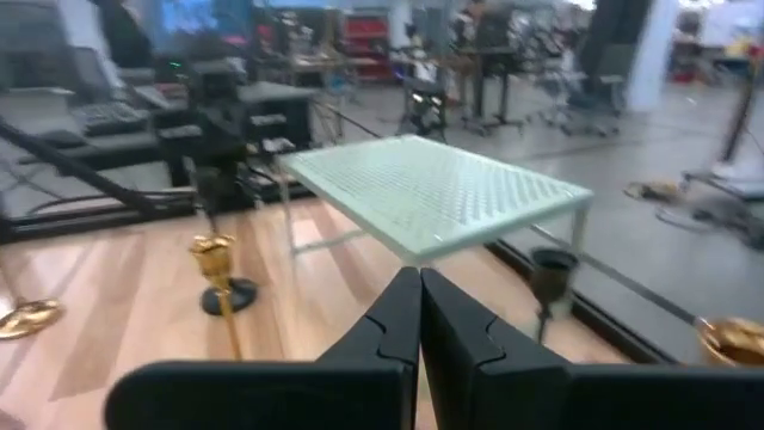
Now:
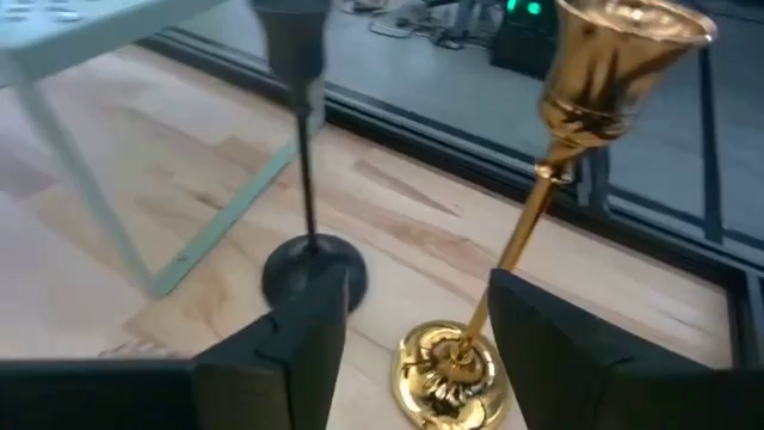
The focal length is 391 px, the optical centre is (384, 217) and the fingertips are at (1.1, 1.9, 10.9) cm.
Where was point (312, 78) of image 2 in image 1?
[554, 301]
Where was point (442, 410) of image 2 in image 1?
out of view
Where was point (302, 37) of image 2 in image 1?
[553, 280]
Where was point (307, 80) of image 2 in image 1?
[550, 302]
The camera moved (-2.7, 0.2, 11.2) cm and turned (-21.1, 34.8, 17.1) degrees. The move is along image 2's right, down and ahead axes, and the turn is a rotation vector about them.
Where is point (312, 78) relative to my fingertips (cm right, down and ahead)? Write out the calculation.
Match in image 1: (554, 301)
Lens distortion: small
Corrected for the turn = (554, 301) rotated by (21.1, -34.8, -17.1) degrees = (301, 137)
Shift in y = 137 - 78 = 59 px
Pixels from centre = 137 - 217 = -80 px
Depth = (focal length * move down - pixels from centre * move ahead) / shift = (391 * 0.2 - (-80) * 11.2) / 59 = (78.2 - (-896)) / 59 = 974.2 / 59 = 16.5 cm
Right of the camera = (x - centre x) * depth / focal length = (312 - 384) * 16.5 / 391 = -3.0 cm
Down from the camera = (y - centre y) * depth / focal length = (78 - 217) * 16.5 / 391 = -5.9 cm
Offset = (right, down, depth) - fingertips = (-3.0, -5.9, 16.5) - (1.1, 1.9, 10.9) = (-4.1, -7.8, 5.6) cm
Would closing now pinch that exact spot? no
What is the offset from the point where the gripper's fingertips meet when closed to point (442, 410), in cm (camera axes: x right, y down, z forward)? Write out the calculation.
Match in image 1: out of view, so can't triangulate
Depth by eye ≈ 19.8 cm
Right of the camera = (x - centre x) * depth / focal length = (442 - 384) * 19.8 / 391 = 2.9 cm
Down from the camera = (y - centre y) * depth / focal length = (410 - 217) * 19.8 / 391 = 9.8 cm
Offset = (right, down, depth) - fingertips = (2.9, 9.8, 19.8) - (1.1, 1.9, 10.9) = (1.8, 7.9, 8.9) cm
Would closing now pinch that exact spot? no
